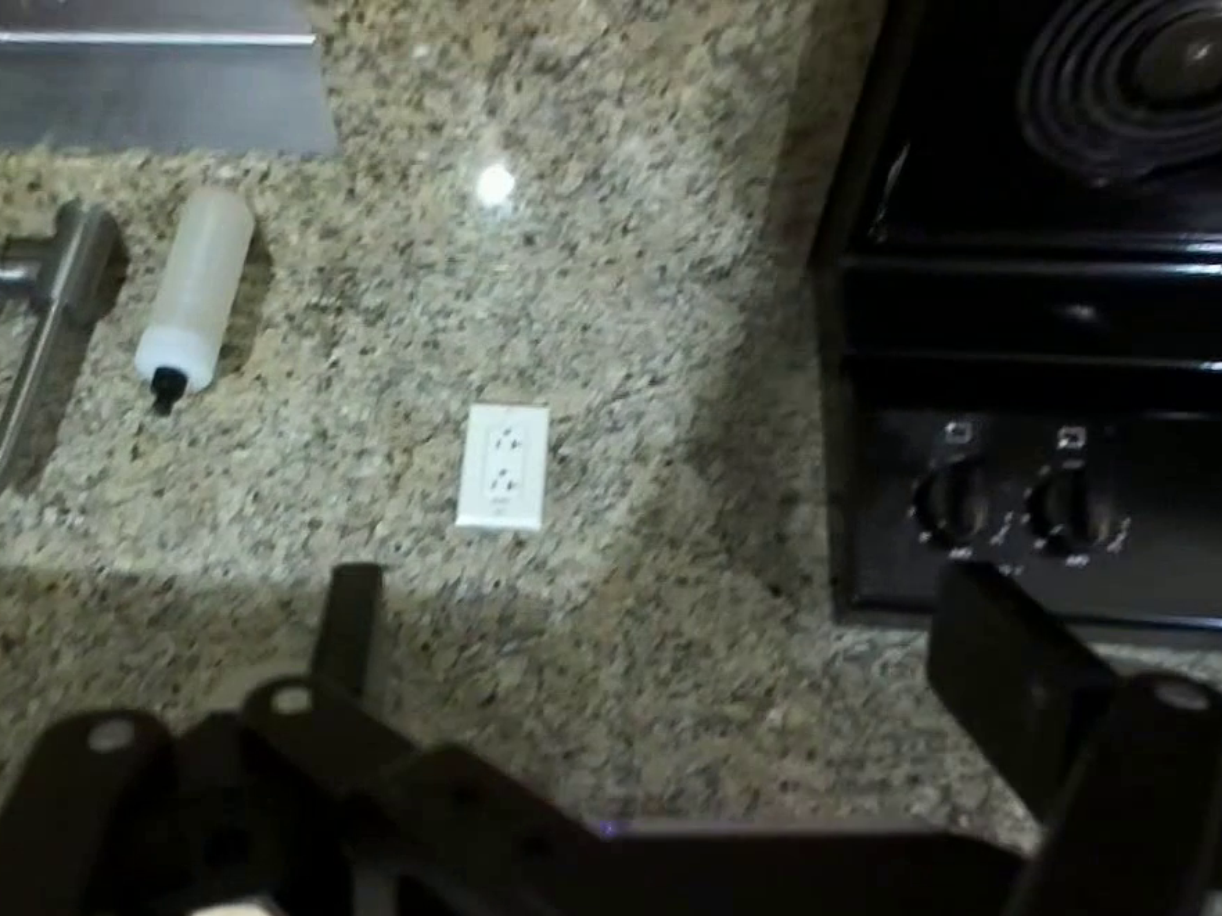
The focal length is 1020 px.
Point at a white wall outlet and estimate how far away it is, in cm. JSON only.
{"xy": [506, 427], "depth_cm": 85.1}
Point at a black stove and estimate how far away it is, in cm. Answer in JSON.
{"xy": [1085, 251], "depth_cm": 73.0}
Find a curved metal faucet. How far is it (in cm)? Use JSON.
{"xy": [51, 272], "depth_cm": 88.9}
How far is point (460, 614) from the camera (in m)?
0.78
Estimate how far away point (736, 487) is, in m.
0.81
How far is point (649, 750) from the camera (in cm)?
72.9
